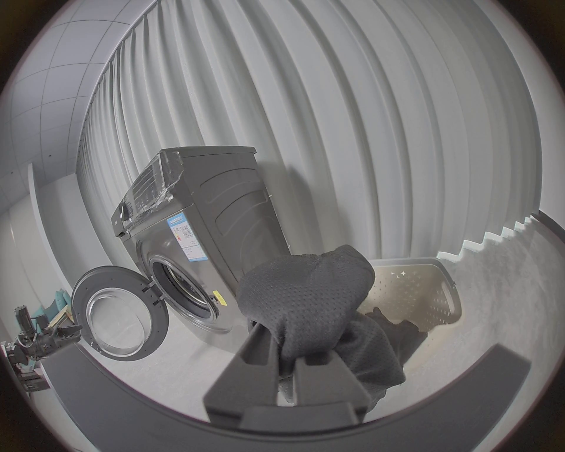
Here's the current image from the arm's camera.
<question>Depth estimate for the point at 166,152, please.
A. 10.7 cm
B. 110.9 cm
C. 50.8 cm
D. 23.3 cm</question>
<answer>D. 23.3 cm</answer>
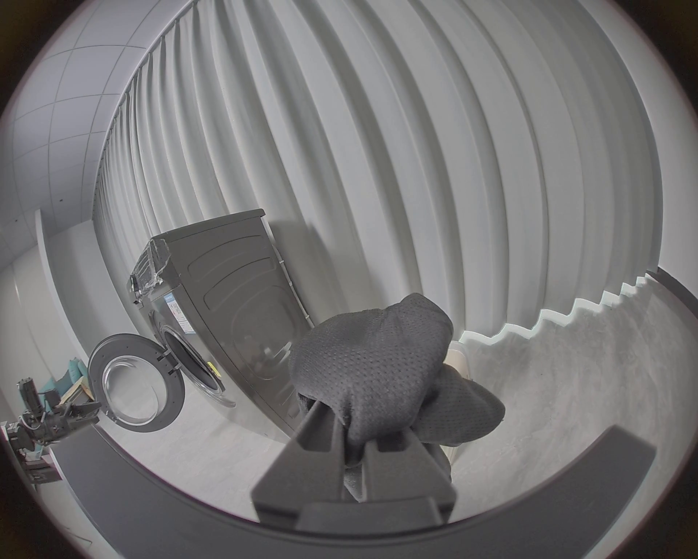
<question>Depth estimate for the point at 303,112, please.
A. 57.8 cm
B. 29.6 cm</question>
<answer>A. 57.8 cm</answer>
